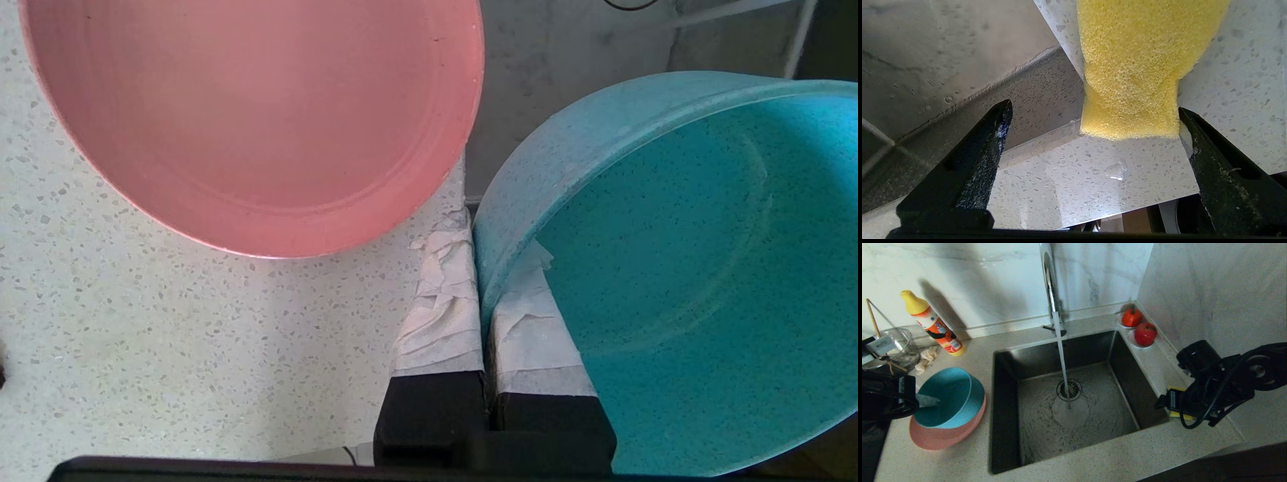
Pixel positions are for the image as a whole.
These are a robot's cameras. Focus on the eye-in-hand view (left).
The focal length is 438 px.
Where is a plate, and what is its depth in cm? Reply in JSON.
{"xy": [255, 113], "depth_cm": 23.1}
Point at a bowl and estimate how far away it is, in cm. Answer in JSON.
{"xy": [705, 267], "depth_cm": 18.2}
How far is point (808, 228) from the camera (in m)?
0.161
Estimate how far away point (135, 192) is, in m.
0.215
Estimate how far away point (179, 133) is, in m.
0.224
